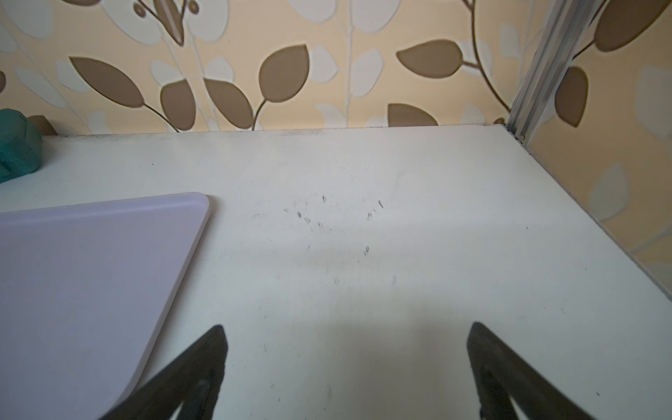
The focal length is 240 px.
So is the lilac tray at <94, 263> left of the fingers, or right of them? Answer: left
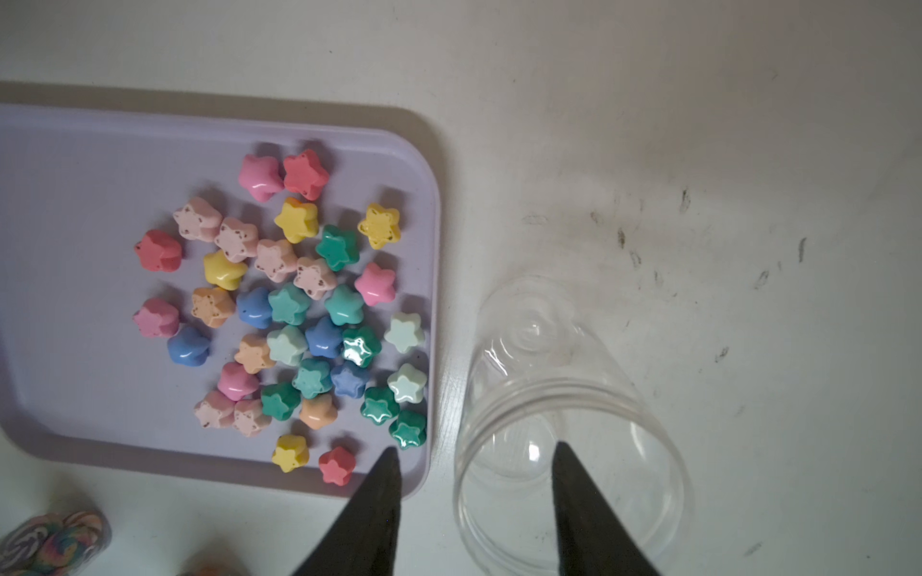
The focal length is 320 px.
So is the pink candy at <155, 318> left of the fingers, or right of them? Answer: left
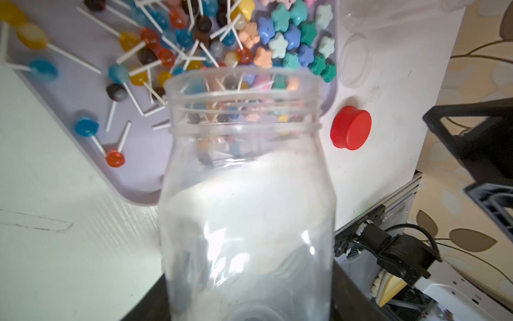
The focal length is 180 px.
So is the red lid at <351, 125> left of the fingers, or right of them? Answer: right
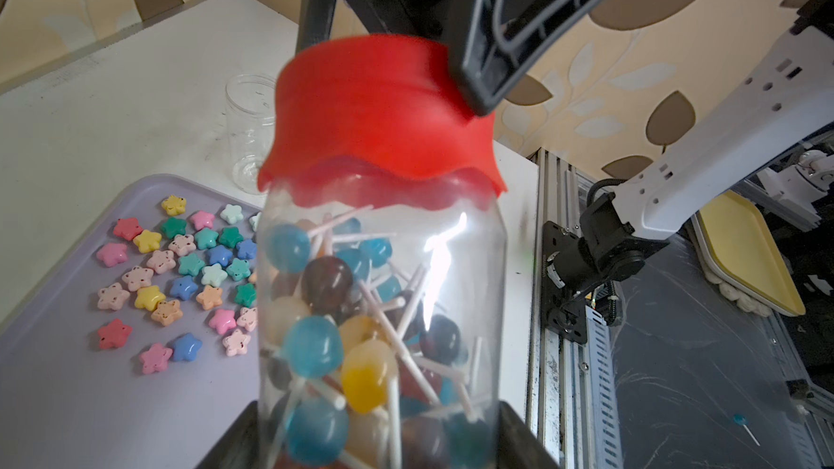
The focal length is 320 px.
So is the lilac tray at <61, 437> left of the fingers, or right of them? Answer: left
